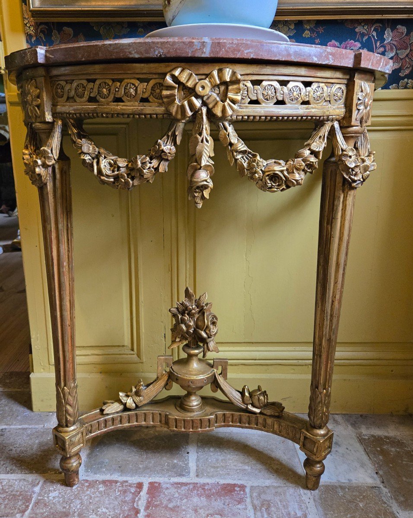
Q1. what is distance of the carved ribbon bow at pixel x=201, y=93 to the camera
A1. 1.34 m

Q2. what is distance of the spot at pixel x=135, y=443 to the camera
A2. 1.87 m

Q3. what is distance of the pink veined marble slab at pixel x=197, y=52 to the camera
A3. 1.32 m

